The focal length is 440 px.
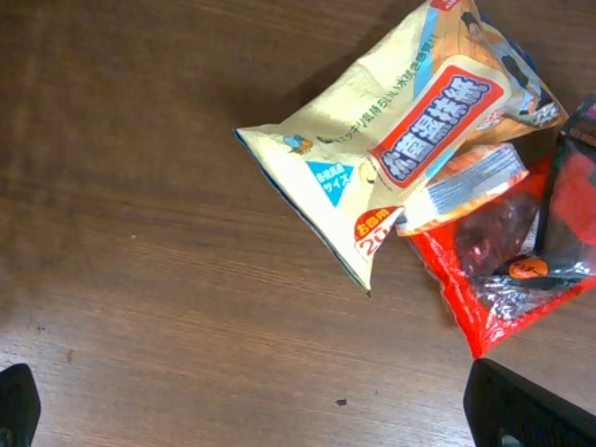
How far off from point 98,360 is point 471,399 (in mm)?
307

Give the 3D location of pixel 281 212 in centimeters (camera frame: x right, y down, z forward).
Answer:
(-1.3, -0.8, 33.2)

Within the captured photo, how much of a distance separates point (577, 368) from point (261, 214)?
272mm

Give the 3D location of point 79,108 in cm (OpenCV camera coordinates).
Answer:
(-16.6, -8.8, 31.7)

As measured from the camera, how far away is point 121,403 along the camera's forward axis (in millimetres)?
328

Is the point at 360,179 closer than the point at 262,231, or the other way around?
the point at 360,179

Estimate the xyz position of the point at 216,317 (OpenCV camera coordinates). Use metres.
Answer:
(-0.063, 0.073, 0.331)

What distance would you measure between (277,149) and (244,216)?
0.08m

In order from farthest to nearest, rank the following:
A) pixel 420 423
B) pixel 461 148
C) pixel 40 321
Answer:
pixel 420 423 → pixel 40 321 → pixel 461 148

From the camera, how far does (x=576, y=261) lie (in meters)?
0.27

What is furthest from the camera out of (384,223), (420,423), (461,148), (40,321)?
(420,423)

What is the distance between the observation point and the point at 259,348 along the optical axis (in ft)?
1.10

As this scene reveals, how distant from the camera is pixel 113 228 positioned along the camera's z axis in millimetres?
322

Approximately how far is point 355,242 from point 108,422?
242mm

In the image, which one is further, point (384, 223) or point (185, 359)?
point (185, 359)

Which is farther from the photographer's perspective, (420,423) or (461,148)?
(420,423)

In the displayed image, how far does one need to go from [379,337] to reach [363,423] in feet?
0.23

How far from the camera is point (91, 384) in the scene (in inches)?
12.81

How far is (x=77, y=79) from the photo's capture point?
1.038ft

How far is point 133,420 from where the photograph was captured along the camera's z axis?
12.95 inches

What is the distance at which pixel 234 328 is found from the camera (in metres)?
0.33

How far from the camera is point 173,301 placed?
1.077 feet

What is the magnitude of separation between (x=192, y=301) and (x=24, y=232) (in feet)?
0.46
